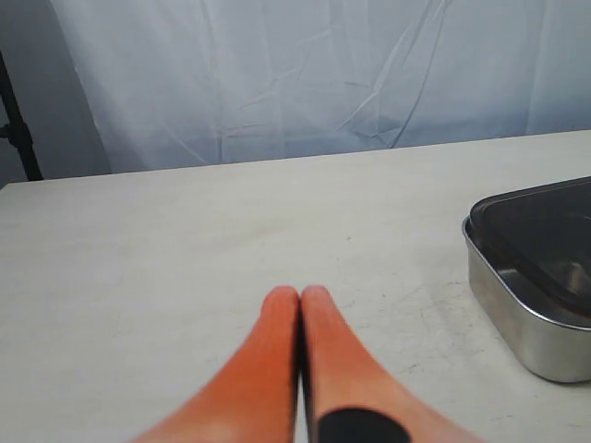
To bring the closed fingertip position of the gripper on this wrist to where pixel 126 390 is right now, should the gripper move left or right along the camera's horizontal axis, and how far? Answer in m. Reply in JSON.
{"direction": "left", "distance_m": 0.125}

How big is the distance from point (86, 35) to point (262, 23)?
24.9 cm

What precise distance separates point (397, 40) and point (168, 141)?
1.261ft

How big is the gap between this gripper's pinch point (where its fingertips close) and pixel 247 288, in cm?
31.5

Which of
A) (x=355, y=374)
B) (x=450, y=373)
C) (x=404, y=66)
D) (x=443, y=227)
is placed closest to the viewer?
(x=355, y=374)

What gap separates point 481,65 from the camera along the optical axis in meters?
0.683

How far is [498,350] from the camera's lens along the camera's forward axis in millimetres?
341

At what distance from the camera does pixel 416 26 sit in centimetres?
65.3

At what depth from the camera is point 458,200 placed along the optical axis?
1.762ft

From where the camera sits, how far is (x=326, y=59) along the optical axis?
674 mm

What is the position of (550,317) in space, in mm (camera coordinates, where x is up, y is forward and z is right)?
(-72, 281, 157)

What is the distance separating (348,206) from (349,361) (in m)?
0.468

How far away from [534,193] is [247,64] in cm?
43.5

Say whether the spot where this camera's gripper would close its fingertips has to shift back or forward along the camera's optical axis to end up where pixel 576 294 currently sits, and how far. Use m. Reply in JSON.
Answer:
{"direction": "forward", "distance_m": 0.171}

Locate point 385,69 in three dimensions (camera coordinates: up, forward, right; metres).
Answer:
(0.197, 0.684, 0.136)

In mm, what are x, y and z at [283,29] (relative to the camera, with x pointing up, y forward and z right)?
(245, 651, -17)

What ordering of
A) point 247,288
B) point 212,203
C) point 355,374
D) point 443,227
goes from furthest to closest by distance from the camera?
1. point 212,203
2. point 443,227
3. point 247,288
4. point 355,374

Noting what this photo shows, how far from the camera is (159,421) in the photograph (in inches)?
12.32

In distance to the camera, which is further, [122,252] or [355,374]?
[122,252]

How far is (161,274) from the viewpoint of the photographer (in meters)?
0.457

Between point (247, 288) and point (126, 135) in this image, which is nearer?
point (247, 288)

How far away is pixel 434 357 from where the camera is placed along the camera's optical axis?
13.40 inches

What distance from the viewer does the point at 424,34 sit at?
659 millimetres

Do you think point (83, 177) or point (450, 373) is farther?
point (83, 177)

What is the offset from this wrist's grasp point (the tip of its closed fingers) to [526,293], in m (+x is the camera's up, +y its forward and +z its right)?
(-0.028, 0.180, 0.150)

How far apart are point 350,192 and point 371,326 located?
23.4 centimetres

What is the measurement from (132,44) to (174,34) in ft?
0.205
